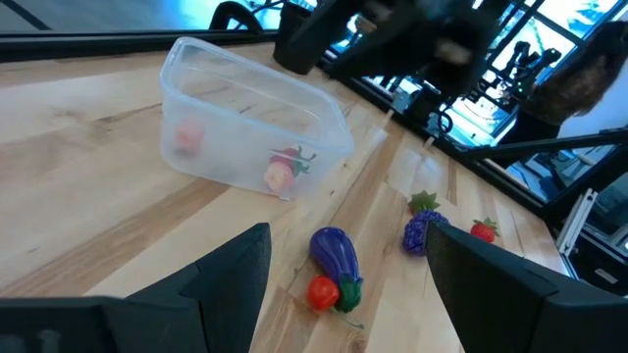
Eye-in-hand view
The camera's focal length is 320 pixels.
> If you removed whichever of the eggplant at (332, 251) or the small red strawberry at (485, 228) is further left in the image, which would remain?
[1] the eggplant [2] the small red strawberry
2
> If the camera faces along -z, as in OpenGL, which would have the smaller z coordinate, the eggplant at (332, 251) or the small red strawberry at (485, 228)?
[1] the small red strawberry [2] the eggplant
1
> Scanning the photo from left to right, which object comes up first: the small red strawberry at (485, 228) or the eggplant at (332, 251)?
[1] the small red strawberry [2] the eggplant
2
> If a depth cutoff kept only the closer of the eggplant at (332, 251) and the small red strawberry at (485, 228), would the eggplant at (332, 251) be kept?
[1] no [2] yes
2
